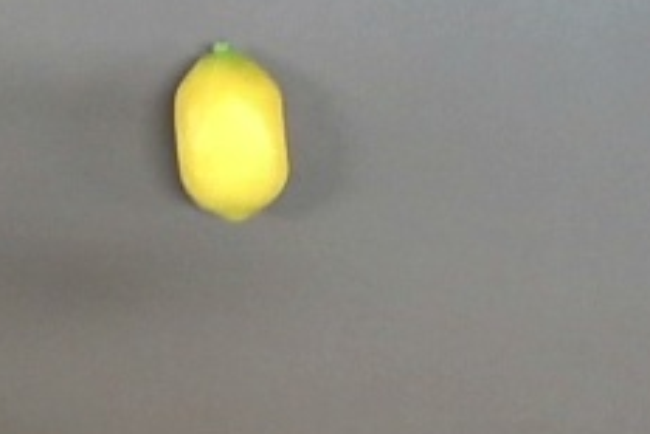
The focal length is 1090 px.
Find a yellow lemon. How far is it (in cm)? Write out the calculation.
Position in the image: (226, 102)
Opposite edges: (222, 43), (238, 217)
Span in pixels = sqrt((238 - 222)**2 + (217 - 43)**2) = 175 px
Real span ~ 9.1 cm
Distance = focal length * real span / span in pixels = 1090 * 9.1 / 175 = 56.7 cm
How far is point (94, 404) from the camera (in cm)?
64.1
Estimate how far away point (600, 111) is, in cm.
59.4
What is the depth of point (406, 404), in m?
0.636
